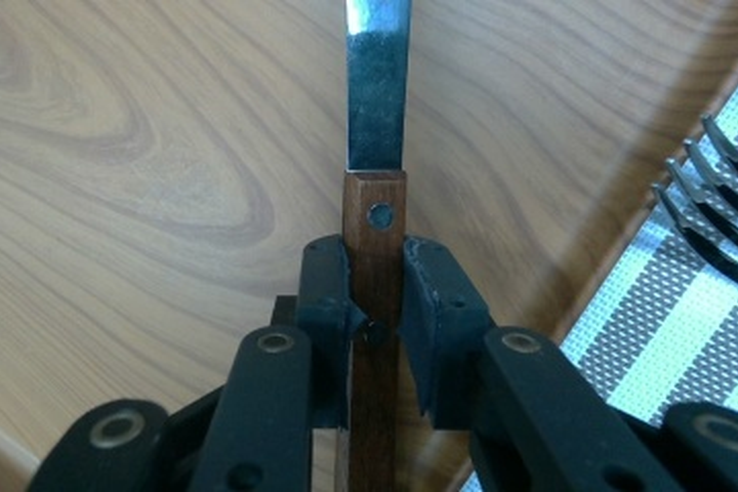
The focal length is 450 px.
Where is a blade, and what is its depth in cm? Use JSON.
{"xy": [384, 66], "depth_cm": 8.3}
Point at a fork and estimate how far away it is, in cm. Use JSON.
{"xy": [716, 193], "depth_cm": 10.8}
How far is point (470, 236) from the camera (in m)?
0.12
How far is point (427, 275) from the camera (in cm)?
8.0
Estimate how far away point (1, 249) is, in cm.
14.6
